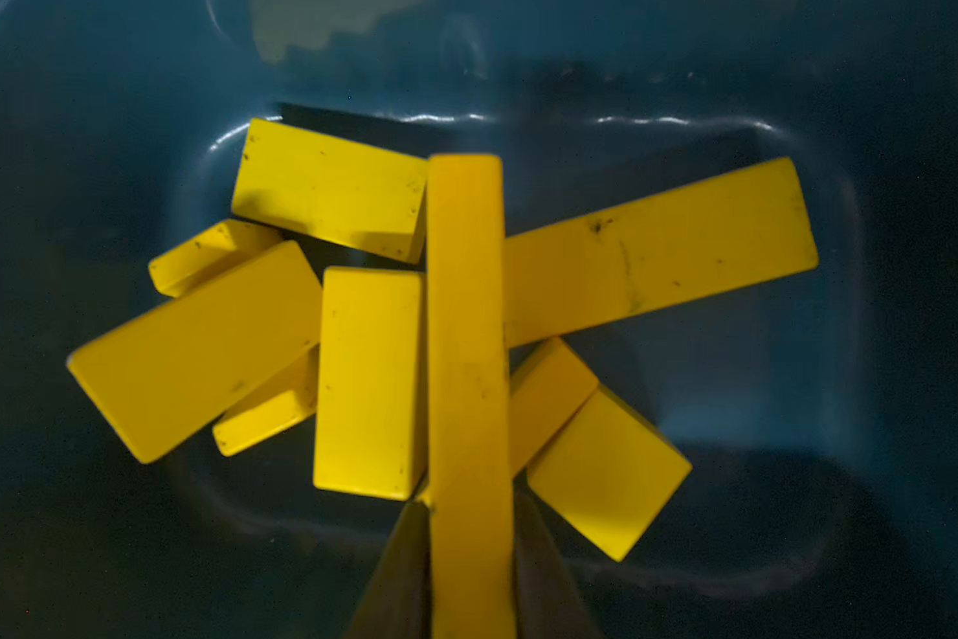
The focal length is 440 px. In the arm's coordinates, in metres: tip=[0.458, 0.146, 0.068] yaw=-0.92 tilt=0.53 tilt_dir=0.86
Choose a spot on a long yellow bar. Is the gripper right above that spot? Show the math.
Long yellow bar: pixel (470, 476)
Spot straight below the gripper: (465, 536)
Offset right in the image ≈ 0.003 m
Offset up in the image ≈ 0.018 m
Image right, in the arm's axes = (cos(yaw), sin(yaw)) = (cos(-0.92), sin(-0.92)) = (0.606, -0.796)
Image up, in the arm's axes = (-sin(yaw), cos(yaw)) = (0.796, 0.606)
Move = offset right × image right + offset up × image up = 0.003 × (0.606, -0.796) + 0.018 × (0.796, 0.606) = (0.016, 0.009) m
Goal = tip + move = (0.458, 0.146) + (0.016, 0.009) = (0.474, 0.155) m
Length of the move = √(0.016² + 0.009²) = 0.018 m
Lined up (within 0.02 m)? 0.018 < 0.02, so yes
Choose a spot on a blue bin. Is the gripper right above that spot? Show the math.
Blue bin: pixel (647, 50)
Spot straight below the gripper: (465, 536)
Offset right in the image ≈ 0.043 m
Offset up in the image ≈ 0.108 m
Image right, in the arm's axes = (cos(yaw), sin(yaw)) = (cos(-0.92), sin(-0.92)) = (0.606, -0.796)
Image up, in the arm's axes = (-sin(yaw), cos(yaw)) = (0.796, 0.606)
Move = offset right × image right + offset up × image up = 0.043 × (0.606, -0.796) + 0.108 × (0.796, 0.606) = (0.112, 0.031) m
Goal = tip + move = (0.458, 0.146) + (0.112, 0.031) = (0.570, 0.177) m
Length of the move = √(0.112² + 0.031²) = 0.116 m
Lined up (within 0.02 m)? 0.116 ≥ 0.02, so no
